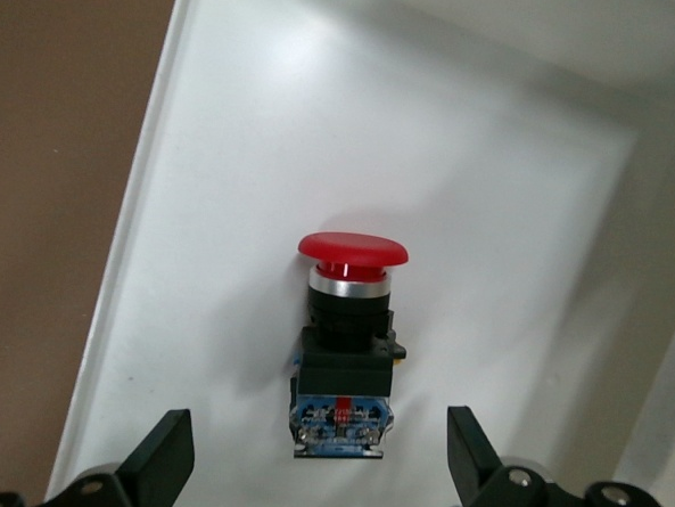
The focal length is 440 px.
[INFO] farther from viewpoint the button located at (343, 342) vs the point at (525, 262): the point at (525, 262)
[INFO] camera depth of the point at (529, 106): 17.1 cm
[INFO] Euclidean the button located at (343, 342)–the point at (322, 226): 4.7 cm
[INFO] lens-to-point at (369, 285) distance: 14.6 cm
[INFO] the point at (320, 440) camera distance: 15.5 cm
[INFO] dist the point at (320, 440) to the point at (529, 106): 14.9 cm
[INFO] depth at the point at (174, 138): 16.1 cm
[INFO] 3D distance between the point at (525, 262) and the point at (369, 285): 7.7 cm
